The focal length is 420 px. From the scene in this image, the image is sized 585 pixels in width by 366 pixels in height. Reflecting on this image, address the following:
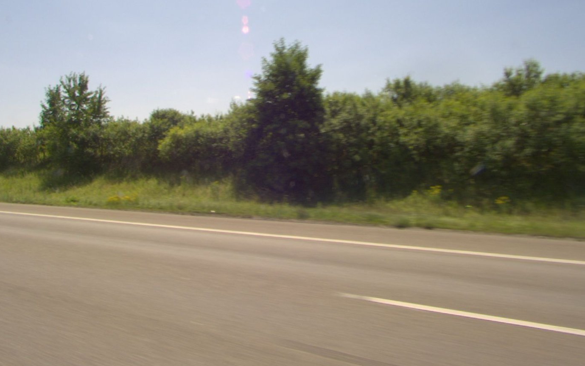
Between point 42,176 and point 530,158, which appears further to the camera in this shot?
point 42,176

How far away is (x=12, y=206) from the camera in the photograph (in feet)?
56.5

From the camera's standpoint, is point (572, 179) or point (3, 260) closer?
point (3, 260)

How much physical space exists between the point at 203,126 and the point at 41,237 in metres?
17.5

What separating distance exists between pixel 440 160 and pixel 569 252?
11075 millimetres

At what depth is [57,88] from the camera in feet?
122

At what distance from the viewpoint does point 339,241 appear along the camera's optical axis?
939 centimetres

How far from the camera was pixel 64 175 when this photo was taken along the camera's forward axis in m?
30.3

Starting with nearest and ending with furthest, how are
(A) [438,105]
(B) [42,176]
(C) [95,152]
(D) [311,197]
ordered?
(D) [311,197], (A) [438,105], (C) [95,152], (B) [42,176]

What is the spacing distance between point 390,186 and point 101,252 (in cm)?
1511

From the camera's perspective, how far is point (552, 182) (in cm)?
1779

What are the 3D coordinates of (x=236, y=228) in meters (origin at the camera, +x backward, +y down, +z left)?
(-11.19, 1.18, 1.53)

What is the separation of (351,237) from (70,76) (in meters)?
29.9

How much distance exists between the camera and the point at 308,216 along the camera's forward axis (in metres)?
14.3

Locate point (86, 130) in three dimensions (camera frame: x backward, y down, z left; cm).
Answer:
(-2990, -376, 1556)

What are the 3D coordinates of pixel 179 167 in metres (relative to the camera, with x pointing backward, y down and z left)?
(-27.88, -0.98, 7.78)

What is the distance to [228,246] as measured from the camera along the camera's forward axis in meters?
8.46

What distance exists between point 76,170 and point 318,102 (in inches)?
827

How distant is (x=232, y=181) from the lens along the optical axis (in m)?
23.7

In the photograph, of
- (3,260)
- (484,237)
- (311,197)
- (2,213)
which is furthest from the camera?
(311,197)

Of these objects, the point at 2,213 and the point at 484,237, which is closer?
the point at 484,237

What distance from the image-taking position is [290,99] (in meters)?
20.6

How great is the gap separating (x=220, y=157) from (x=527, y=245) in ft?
72.6
